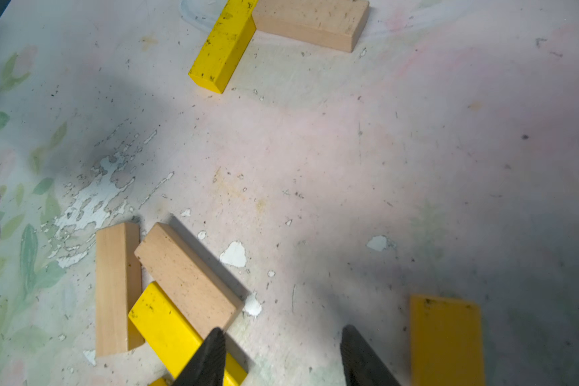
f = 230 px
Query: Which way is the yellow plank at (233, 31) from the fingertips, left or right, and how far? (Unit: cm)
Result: It comes to 3.9 cm to the left.
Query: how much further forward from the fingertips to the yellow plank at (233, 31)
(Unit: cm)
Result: Around 17.1 cm to go.
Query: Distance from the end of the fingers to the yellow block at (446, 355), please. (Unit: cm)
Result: Distance is 9.1 cm.
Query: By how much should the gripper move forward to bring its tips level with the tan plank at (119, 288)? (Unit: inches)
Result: Around 2.6 in to go.
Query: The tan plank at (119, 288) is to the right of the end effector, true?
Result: No.
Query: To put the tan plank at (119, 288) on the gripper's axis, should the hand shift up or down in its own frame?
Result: Shift down.
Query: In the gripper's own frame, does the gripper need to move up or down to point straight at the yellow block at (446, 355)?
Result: You'd move down.
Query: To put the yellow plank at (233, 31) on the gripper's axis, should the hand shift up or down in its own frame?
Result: Shift up.
